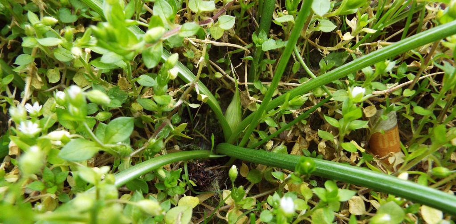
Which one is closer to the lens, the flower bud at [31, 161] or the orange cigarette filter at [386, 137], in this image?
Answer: the flower bud
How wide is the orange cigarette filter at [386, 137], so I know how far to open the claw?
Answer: approximately 0.8 cm
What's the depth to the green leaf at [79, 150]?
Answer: approximately 8.6 cm
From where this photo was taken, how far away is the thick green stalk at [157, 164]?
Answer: approximately 10.6 cm
